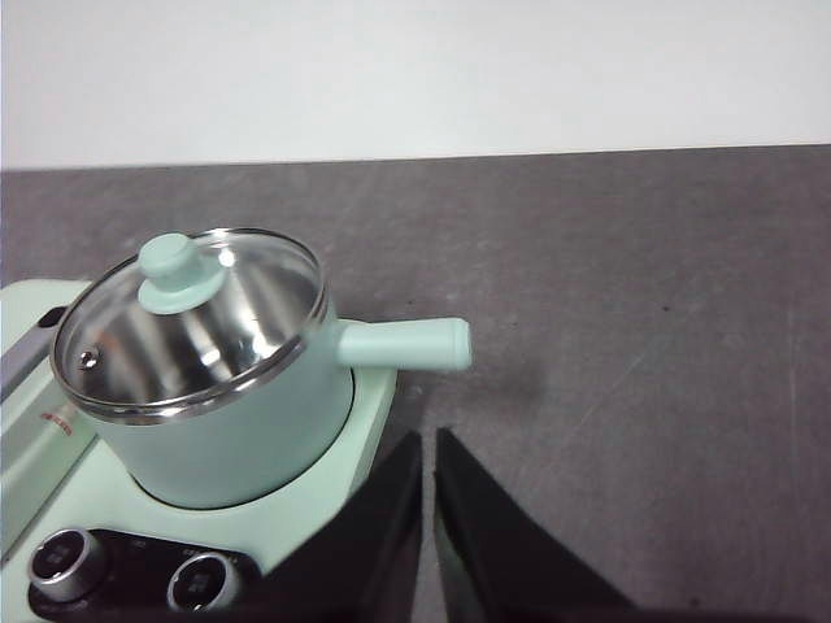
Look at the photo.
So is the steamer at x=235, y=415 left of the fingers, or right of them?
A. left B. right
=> A
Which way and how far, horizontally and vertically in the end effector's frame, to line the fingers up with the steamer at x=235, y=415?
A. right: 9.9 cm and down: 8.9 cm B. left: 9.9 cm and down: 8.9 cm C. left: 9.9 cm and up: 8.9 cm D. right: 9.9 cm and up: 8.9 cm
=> B
